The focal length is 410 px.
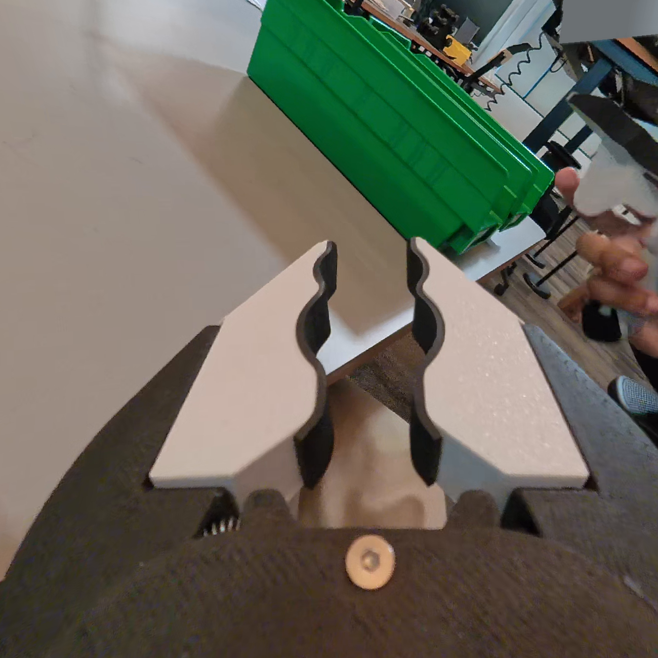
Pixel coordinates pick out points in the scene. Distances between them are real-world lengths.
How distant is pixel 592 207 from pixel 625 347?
133.24 inches

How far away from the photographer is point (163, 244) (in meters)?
0.207

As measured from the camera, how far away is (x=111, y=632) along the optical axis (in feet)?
0.169

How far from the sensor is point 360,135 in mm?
345

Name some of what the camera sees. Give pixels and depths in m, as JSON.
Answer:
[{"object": "grey table", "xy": [76, 166], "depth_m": 0.207}]

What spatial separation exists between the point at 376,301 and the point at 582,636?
0.233 m

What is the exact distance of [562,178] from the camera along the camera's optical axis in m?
0.259

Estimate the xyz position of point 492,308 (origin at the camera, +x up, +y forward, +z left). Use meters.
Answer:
(0.006, 0.096, -0.040)

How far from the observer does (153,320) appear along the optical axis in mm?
179

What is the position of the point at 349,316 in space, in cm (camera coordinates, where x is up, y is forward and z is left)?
(1.0, 24.7, -1.4)

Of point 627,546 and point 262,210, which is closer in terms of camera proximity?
point 627,546

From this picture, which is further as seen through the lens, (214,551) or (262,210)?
(262,210)

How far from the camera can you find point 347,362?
225 mm

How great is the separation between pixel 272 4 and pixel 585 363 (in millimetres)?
2653

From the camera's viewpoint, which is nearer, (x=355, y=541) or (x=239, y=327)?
(x=355, y=541)

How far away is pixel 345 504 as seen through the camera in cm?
19.9

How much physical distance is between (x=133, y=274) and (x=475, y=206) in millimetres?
242

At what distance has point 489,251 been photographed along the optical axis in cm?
46.6
